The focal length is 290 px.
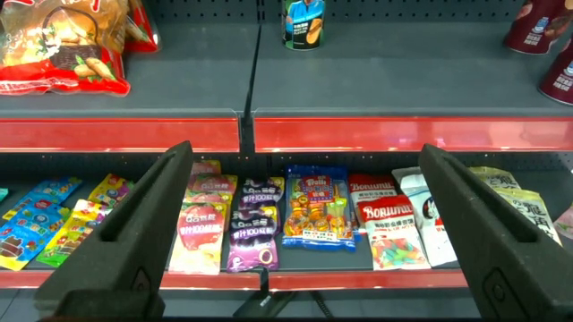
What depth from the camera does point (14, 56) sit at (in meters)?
0.36

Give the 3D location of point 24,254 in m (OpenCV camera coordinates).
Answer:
(-0.615, 0.200, 0.676)

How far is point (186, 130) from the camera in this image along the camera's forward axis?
0.33 metres

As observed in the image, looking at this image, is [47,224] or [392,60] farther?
[47,224]

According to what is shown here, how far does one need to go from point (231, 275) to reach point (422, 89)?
1.594 feet

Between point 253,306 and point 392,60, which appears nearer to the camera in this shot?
point 392,60

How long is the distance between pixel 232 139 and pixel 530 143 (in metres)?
0.34

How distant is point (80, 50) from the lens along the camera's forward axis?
0.35m

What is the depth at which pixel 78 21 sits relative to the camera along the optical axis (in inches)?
13.78

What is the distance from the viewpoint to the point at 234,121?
1.062 feet

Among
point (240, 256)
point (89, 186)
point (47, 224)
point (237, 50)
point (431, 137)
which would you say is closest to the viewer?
point (431, 137)

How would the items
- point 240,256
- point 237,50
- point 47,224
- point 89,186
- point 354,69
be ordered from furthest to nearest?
point 89,186 → point 47,224 → point 240,256 → point 237,50 → point 354,69

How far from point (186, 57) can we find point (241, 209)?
1.225ft

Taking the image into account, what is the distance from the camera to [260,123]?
12.77 inches

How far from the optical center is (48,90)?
0.37 meters

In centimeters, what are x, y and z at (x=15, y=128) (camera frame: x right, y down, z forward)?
(-32.5, -4.9, 34.4)

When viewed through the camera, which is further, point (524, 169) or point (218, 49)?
point (524, 169)

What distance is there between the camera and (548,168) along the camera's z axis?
0.79 m

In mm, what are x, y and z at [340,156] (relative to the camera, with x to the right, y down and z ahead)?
(139, -30, 760)

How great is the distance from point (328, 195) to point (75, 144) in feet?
1.66

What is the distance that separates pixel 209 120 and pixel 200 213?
0.39 m

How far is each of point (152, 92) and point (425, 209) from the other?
0.59 metres

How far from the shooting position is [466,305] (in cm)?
90.3
